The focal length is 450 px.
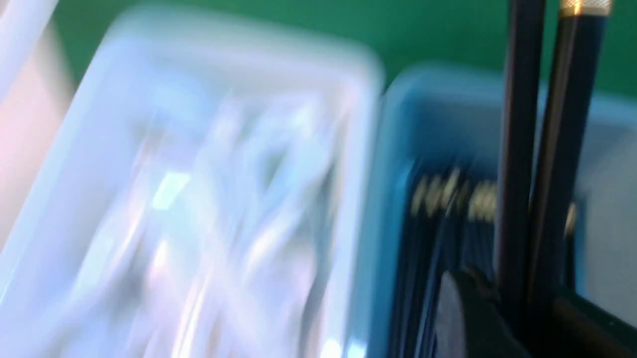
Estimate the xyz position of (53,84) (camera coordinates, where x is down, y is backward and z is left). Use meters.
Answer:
(-0.089, -0.394, 0.239)

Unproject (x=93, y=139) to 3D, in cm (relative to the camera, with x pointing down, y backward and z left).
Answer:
(-3.5, -33.8, 17.5)

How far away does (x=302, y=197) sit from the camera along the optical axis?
1.081ft

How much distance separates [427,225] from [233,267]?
0.578ft

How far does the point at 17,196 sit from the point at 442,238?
350 mm

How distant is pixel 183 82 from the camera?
0.37 meters

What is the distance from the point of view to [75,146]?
0.33 m

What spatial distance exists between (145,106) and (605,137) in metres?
0.38

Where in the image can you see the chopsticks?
(521, 148)

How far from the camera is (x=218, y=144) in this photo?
337mm

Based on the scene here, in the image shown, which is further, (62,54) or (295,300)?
(62,54)

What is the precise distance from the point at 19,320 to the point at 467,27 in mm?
370

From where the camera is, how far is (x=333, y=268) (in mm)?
301

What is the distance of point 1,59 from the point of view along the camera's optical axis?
299mm

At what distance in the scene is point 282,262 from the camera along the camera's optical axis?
0.31 meters

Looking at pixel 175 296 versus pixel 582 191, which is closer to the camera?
pixel 175 296

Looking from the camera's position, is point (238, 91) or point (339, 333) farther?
point (238, 91)

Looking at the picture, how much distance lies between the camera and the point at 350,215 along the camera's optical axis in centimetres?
31.5
